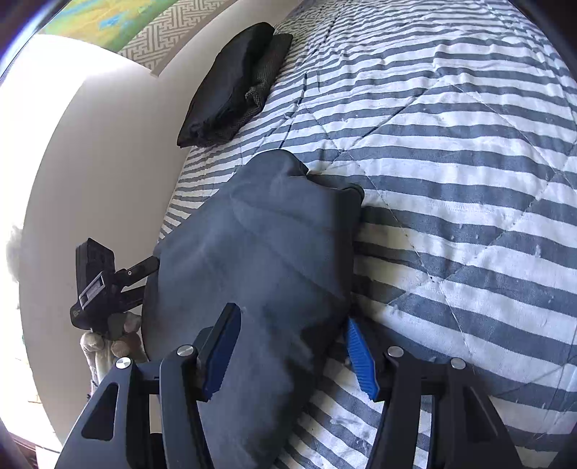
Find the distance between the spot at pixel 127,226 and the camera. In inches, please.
19.7 in
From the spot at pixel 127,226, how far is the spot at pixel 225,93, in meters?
0.452 m
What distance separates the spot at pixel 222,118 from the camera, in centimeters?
28.3 cm
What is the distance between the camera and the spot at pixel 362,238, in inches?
5.2 in
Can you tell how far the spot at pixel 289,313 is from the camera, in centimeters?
11.8 cm
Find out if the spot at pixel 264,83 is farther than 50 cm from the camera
No
